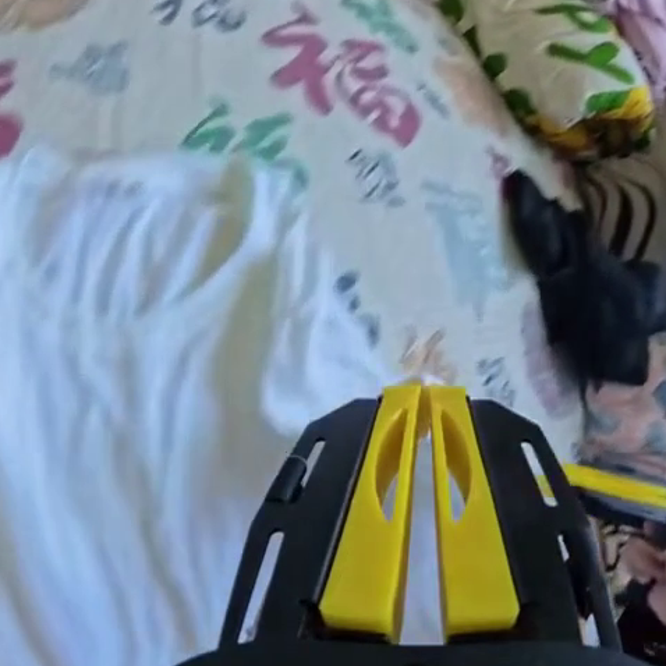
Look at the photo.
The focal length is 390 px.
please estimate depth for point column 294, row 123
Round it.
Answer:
~34 centimeters
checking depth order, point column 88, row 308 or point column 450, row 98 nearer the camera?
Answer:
point column 88, row 308
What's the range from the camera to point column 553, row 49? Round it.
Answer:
~57 centimeters
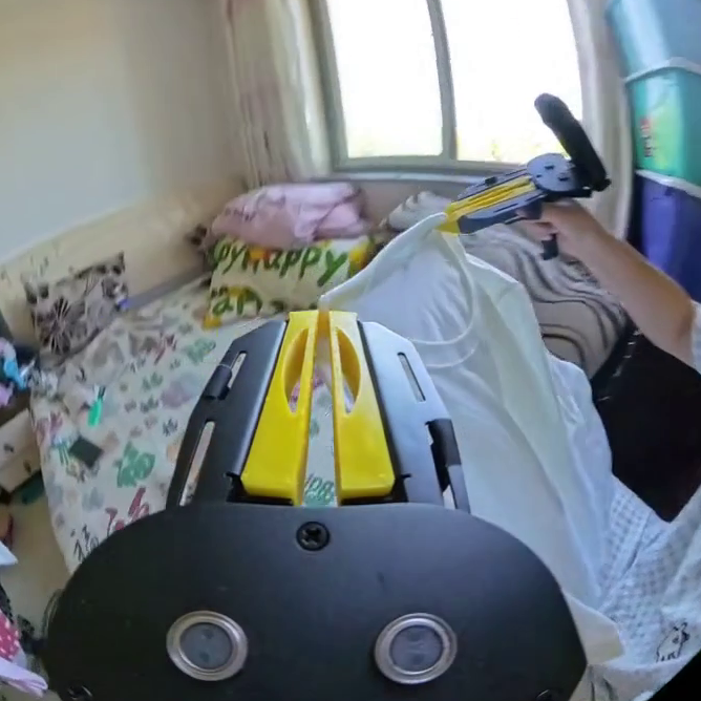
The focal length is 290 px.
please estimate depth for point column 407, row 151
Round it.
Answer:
~138 centimeters
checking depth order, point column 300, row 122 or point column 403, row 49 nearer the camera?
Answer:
point column 403, row 49
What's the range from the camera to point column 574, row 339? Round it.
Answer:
~74 centimeters
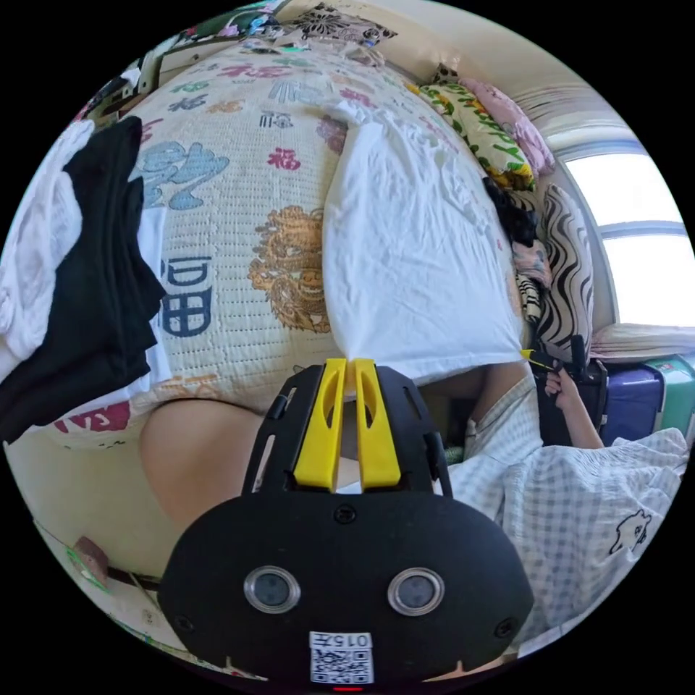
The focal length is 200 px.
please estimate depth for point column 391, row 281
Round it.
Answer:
~26 centimeters
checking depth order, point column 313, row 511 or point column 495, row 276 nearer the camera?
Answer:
point column 313, row 511
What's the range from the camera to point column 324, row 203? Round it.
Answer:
~22 centimeters
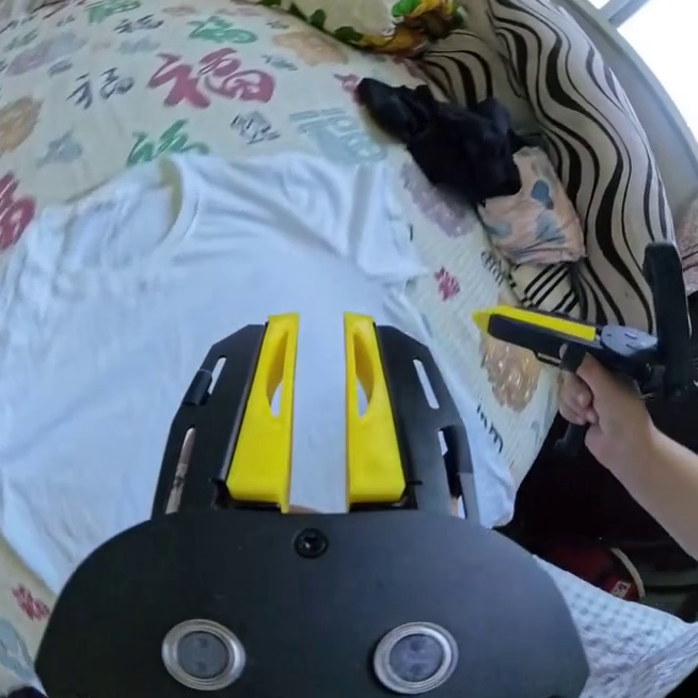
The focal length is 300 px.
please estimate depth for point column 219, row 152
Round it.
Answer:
~31 centimeters
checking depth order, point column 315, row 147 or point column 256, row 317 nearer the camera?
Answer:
point column 256, row 317
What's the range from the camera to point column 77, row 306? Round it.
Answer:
~22 centimeters
